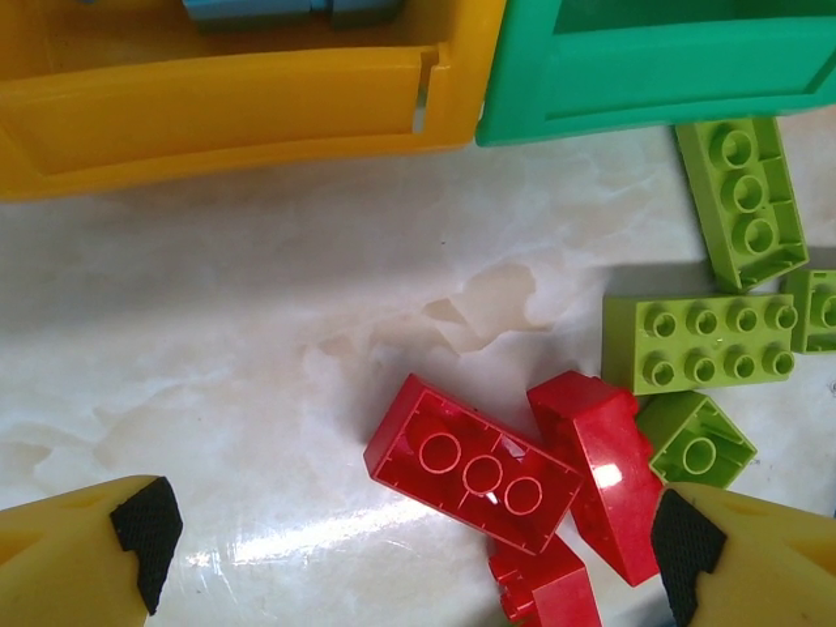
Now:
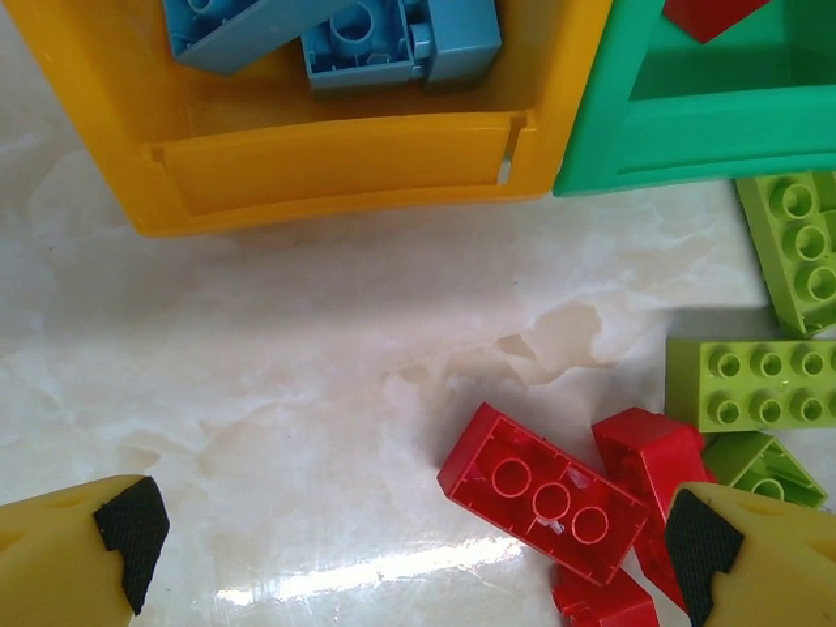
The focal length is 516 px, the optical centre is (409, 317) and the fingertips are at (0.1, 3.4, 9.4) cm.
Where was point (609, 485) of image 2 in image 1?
[542, 454]
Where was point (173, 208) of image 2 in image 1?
[18, 166]
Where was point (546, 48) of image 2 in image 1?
out of view
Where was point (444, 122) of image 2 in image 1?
[344, 58]
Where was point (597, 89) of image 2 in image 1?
[517, 20]
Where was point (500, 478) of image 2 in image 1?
[428, 454]
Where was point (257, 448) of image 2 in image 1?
[164, 434]
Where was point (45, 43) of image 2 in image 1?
out of view
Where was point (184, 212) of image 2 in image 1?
[35, 170]
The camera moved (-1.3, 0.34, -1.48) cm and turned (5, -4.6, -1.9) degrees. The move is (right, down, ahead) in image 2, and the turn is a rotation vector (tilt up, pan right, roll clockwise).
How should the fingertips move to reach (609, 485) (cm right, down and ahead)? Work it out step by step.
In image 1: (542, 454)
Lens distortion: small
With the camera's turn undone = (542, 454) rotated by (-5, 4.6, 1.9) degrees = (586, 513)
Disparity in y = 513 - 485 = 28 px
Pixels from centre = 513 - 317 = 196 px
Depth = (focal length · move down - pixels from centre · move ahead) / disparity = (516 · 0.34 - 196 · (-1.48)) / 28 = (175.44 - (-290.08)) / 28 = 465.52 / 28 = 16.6 cm
Right of the camera = (x - centre x) · depth / focal length = (609 - 409) · 16.6 / 516 = 6.4 cm
Down from the camera = (y - centre y) · depth / focal length = (485 - 317) · 16.6 / 516 = 5.4 cm
Offset = (right, down, depth) - fingertips = (6.4, 5.4, 16.6) - (0.1, 3.4, 9.4) = (6.3, 2.0, 7.2) cm
Between the fingers? no
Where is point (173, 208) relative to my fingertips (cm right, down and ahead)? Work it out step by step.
In image 1: (18, 166)
Lens distortion: small
With the camera's turn undone = (18, 166) rotated by (-5, 4.6, 1.9) degrees = (91, 209)
Disparity in x = 91 - 173 = -82 px
Pixels from centre = 91 - 409 = -318 px
Depth = (focal length · move right - pixels from centre · move ahead) / disparity = (516 · (-1.3) - (-318) · (-1.48)) / (-82) = (-670.8 - 470.64) / (-82) = -1141.44 / (-82) = 13.9 cm
Right of the camera = (x - centre x) · depth / focal length = (173 - 409) · 13.9 / 516 = -6.4 cm
Down from the camera = (y - centre y) · depth / focal length = (208 - 317) · 13.9 / 516 = -2.9 cm
Offset = (right, down, depth) - fingertips = (-6.4, -2.9, 13.9) - (0.1, 3.4, 9.4) = (-6.5, -6.3, 4.5) cm
Between the fingers? no
